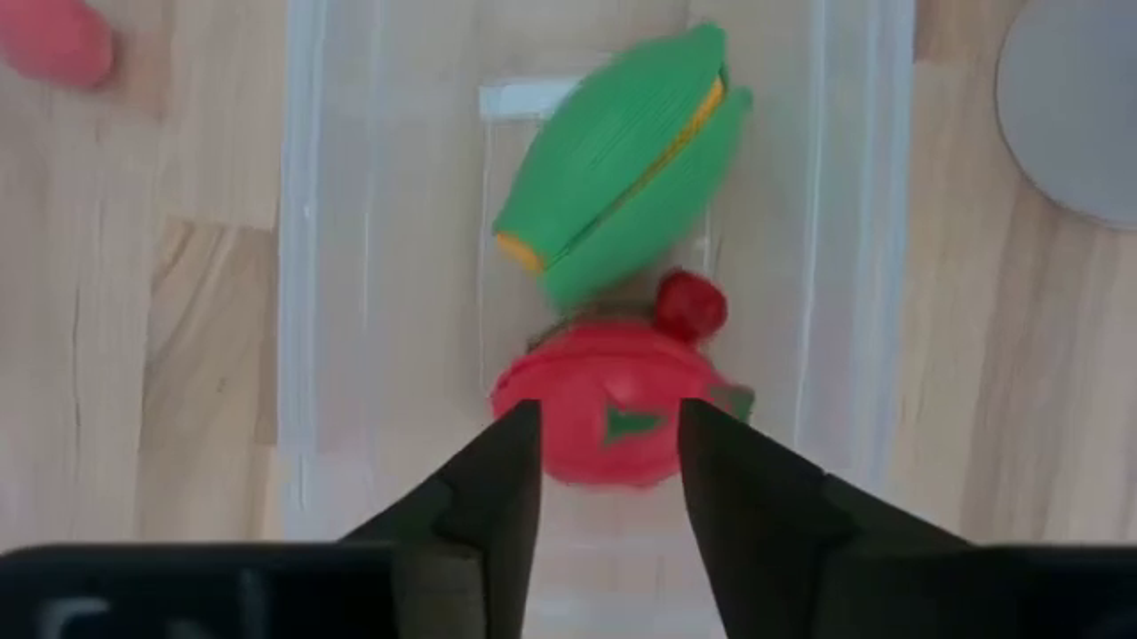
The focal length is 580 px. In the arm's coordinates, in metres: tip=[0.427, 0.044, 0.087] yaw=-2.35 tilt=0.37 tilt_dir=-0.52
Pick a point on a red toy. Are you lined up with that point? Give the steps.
Red toy: pixel (610, 373)
Where the gripper would land: (623, 394)
Offset right in the picture: about -0.004 m
Offset up in the picture: about 0.005 m
Picture right, in the arm's axes = (cos(yaw), sin(yaw)) = (cos(-2.35), sin(-2.35)) = (-0.703, -0.711)
Picture up, in the arm's axes = (-sin(yaw), cos(yaw)) = (0.711, -0.703)
Move = offset right * picture right + offset up * picture up = -0.004 * (-0.703, -0.711) + 0.005 * (0.711, -0.703) = (0.006, -0.001) m
Target = tip + move = (0.427, 0.044) + (0.006, -0.001) = (0.433, 0.043) m
Length of the move = sqrt(0.006^2 + (-0.001)^2) = 0.006 m
Lined up (within 0.02 m)? 0.006 < 0.02, so yes
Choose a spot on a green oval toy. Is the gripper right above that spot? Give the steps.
Green oval toy: pixel (622, 171)
Where the gripper would land: (623, 394)
Offset right in the picture: about 0.000 m
Offset up in the picture: about 0.057 m
Picture right, in the arm's axes = (cos(yaw), sin(yaw)) = (cos(-2.35), sin(-2.35)) = (-0.703, -0.711)
Picture up, in the arm's axes = (-sin(yaw), cos(yaw)) = (0.711, -0.703)
Move = offset right * picture right + offset up * picture up = 0.000 * (-0.703, -0.711) + 0.057 * (0.711, -0.703) = (0.041, -0.040) m
Target = tip + move = (0.427, 0.044) + (0.041, -0.040) = (0.468, 0.004) m
Length of the move = sqrt(0.041^2 + (-0.040)^2) = 0.057 m
Lined up (within 0.02 m)? 0.057 >= 0.02, so no
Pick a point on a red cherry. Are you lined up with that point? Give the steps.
Red cherry: pixel (688, 295)
Where the gripper would land: (623, 394)
Offset right in the picture: about 0.019 m
Offset up in the picture: about 0.026 m
Picture right, in the arm's axes = (cos(yaw), sin(yaw)) = (cos(-2.35), sin(-2.35)) = (-0.703, -0.711)
Picture up, in the arm's axes = (-sin(yaw), cos(yaw)) = (0.711, -0.703)
Move = offset right * picture right + offset up * picture up = 0.019 * (-0.703, -0.711) + 0.026 * (0.711, -0.703) = (0.005, -0.032) m
Target = tip + move = (0.427, 0.044) + (0.005, -0.032) = (0.432, 0.012) m
Length of the move = sqrt(0.005^2 + (-0.032)^2) = 0.032 m
Lined up (within 0.02 m)? 0.032 >= 0.02, so no
